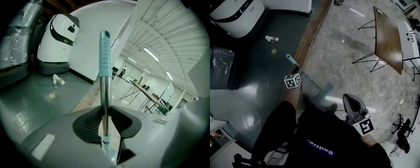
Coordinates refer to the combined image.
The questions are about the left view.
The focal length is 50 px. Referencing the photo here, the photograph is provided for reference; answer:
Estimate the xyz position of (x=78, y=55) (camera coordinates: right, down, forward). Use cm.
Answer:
(-58.3, -58.0, 88.4)

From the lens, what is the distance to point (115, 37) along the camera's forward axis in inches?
28.44

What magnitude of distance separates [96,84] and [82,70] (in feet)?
1.477

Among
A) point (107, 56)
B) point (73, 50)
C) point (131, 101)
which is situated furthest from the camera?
point (131, 101)

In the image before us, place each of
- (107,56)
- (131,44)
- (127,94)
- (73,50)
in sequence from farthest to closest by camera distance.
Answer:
(131,44) → (127,94) → (73,50) → (107,56)

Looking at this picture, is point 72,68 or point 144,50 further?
point 144,50

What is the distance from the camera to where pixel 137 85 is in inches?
42.16

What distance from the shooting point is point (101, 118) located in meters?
0.107

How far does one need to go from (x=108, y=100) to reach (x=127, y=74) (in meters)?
6.362

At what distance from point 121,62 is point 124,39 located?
4.562 m

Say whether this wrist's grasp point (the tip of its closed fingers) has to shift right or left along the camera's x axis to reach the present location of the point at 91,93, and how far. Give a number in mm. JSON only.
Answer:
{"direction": "left", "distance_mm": 253}

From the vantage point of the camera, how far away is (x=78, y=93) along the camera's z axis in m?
0.673

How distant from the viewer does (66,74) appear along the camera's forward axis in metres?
0.883

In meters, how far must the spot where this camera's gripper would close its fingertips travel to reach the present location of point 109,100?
0.015

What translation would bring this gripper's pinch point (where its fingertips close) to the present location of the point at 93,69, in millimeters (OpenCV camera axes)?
(-256, -311, 855)

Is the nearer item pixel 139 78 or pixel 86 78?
pixel 86 78

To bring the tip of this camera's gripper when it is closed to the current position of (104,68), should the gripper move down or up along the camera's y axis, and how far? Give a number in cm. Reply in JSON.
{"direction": "up", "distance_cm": 8.4}

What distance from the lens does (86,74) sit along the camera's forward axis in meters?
1.016

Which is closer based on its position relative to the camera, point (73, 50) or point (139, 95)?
point (73, 50)

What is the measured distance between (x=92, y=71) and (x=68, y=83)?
0.507 metres

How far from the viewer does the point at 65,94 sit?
52.7 cm

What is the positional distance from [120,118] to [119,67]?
6316 mm

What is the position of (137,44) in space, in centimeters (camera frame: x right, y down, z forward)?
(198.6, -243.3, 234.6)

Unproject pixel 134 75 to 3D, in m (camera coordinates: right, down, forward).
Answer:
(3.605, -0.814, 5.673)

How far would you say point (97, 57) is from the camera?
875 mm

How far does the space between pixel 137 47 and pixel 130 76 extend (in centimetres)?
369.4

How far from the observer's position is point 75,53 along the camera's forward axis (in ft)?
2.860
